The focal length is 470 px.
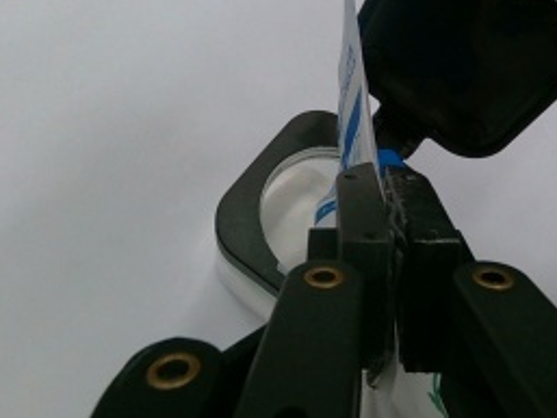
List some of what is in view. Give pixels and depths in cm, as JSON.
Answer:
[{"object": "black-rimmed round container", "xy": [245, 206], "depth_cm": 17.5}]

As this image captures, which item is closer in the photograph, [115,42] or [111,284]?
[111,284]

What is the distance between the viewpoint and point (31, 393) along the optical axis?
0.22 m

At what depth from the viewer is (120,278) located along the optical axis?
0.793ft

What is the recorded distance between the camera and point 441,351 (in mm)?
83

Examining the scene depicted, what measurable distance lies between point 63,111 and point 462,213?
234mm

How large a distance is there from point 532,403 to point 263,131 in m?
0.24

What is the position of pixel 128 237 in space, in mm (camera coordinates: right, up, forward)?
(-75, -14, 249)

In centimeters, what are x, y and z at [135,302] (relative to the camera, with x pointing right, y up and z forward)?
(-6.9, -4.5, 23.9)

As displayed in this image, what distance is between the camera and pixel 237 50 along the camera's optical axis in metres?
0.29

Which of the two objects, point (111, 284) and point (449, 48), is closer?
point (449, 48)

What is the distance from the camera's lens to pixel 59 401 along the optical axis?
222 mm

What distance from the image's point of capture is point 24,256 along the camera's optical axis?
0.789ft

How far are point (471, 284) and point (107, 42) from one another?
272mm

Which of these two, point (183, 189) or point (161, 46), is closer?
point (183, 189)

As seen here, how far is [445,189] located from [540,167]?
74 millimetres

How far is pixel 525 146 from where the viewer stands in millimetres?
297

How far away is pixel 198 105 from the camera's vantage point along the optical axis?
0.913 ft
